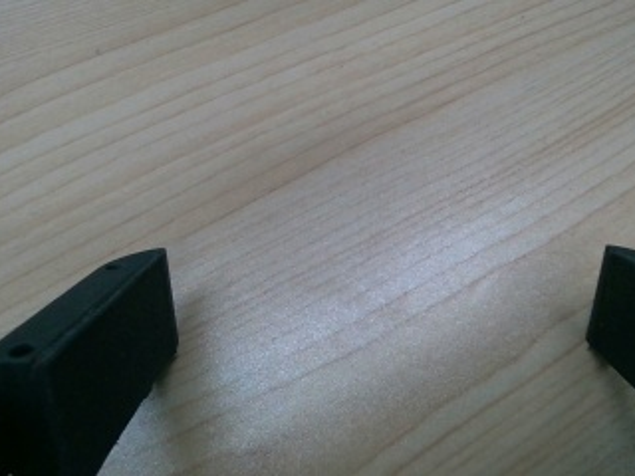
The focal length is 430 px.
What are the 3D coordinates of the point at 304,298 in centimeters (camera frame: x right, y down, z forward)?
(-0.3, 1.5, 10.8)

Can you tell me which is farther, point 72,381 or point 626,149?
point 626,149

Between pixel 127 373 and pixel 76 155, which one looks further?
pixel 76 155

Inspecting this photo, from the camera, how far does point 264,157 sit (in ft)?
0.413

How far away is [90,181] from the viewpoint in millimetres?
126

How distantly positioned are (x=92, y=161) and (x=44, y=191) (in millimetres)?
15

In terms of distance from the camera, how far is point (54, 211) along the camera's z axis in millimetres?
122

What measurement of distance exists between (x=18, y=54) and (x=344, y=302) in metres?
0.142

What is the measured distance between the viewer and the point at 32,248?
0.384 feet

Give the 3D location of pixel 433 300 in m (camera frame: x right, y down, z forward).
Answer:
(0.029, 0.016, 0.107)

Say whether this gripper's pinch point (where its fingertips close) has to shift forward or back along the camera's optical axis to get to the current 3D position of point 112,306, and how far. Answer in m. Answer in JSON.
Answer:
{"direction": "back", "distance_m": 0.044}

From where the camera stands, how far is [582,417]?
0.308 ft

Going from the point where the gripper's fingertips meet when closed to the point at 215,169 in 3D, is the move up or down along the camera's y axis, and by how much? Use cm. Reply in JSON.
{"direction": "up", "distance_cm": 2.7}

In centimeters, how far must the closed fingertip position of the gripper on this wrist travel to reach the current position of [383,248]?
0.6

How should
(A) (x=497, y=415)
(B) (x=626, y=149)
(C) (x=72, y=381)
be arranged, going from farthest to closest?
(B) (x=626, y=149) → (A) (x=497, y=415) → (C) (x=72, y=381)

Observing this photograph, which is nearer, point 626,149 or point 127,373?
point 127,373

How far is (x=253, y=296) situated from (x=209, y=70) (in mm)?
81

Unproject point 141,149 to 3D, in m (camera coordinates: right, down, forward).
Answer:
(-0.052, -0.026, 0.130)

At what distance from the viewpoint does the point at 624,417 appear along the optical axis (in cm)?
9.3

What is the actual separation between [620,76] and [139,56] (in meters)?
0.158

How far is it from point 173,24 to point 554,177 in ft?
0.448

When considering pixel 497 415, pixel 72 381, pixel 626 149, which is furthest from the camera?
pixel 626 149

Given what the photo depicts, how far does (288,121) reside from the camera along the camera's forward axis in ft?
0.428

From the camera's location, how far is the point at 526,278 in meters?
0.108

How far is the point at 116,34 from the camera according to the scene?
0.501 ft

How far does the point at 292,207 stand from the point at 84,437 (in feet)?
0.239

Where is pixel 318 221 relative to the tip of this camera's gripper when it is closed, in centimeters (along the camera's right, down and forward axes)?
(-1.4, -1.2, 0.4)
